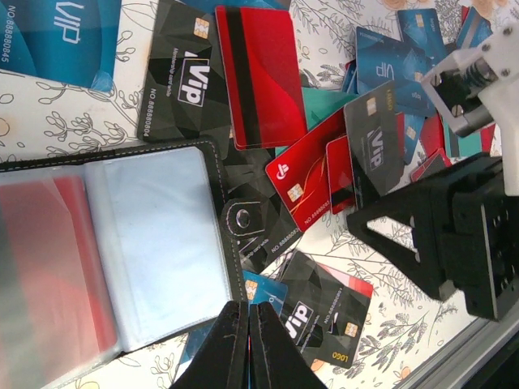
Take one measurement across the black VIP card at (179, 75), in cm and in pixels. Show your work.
Real size ≈ 4.6 cm
Edges: (147, 70), (225, 83)
Size in the image = √((225 - 147)² + (83 - 70)²) = 79 px
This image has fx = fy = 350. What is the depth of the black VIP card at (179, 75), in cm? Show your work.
Depth = focal length · real size / size in the image = 350 · 4.6 / 79 = 20.4 cm
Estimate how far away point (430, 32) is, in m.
0.316
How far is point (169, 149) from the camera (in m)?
0.189
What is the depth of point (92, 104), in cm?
17.8
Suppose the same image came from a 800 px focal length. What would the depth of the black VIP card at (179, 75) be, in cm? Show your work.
Depth = focal length · real size / size in the image = 800 · 4.6 / 79 = 46.6 cm
